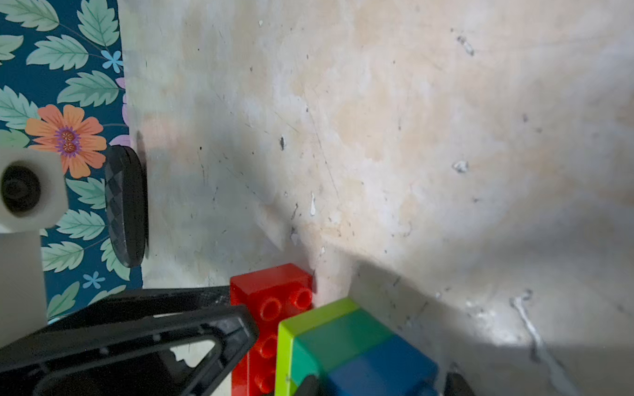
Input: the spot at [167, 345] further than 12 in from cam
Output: no
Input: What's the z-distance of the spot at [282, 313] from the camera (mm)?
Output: 140 mm
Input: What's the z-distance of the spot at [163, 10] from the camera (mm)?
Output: 333 mm
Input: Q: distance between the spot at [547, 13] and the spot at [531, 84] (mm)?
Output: 14 mm
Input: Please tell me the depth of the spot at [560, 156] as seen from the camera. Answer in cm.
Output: 6.3 cm
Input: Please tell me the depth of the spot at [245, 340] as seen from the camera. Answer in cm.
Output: 13.0 cm
